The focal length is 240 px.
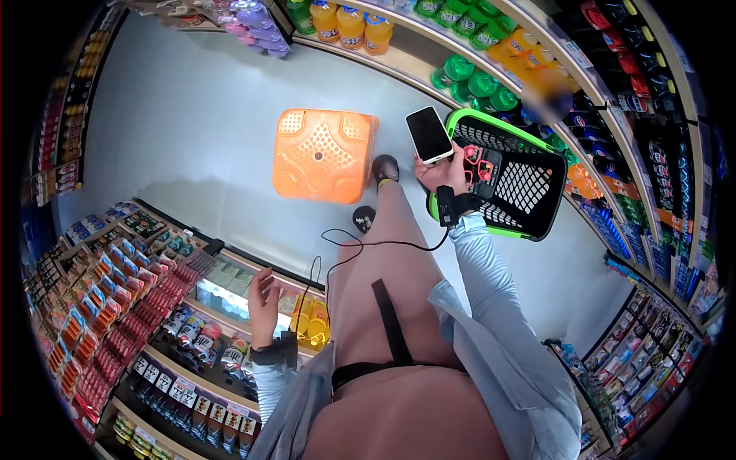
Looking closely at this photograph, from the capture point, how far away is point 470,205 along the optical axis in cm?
41.7

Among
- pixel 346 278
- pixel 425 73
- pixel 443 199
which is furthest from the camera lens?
pixel 425 73

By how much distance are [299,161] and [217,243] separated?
0.98m

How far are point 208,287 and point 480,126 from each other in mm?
1419

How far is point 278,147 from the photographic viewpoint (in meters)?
0.64

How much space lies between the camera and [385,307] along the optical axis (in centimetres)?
51.6

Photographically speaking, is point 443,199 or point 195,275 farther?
point 195,275

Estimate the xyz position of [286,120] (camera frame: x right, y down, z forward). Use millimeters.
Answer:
(-269, -340, 610)

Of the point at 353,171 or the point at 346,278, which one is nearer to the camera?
the point at 353,171

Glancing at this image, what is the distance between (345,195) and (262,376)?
56.0cm

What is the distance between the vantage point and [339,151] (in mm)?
661

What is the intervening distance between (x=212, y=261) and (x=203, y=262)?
0.07m

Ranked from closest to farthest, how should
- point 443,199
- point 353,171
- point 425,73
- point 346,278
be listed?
point 443,199 < point 353,171 < point 346,278 < point 425,73

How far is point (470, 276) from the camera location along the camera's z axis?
377mm

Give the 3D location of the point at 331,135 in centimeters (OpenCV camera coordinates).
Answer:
(-13.3, -29.0, 64.3)

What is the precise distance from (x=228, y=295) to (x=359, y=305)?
0.82m

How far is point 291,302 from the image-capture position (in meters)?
1.13

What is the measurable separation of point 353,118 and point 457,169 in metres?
0.37

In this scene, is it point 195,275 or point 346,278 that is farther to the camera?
point 195,275

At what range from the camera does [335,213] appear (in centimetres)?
122.1

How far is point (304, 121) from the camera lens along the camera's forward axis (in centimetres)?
61.7

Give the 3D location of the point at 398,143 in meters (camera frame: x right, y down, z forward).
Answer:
(0.110, -0.446, 1.105)

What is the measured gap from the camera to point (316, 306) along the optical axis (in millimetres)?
1229
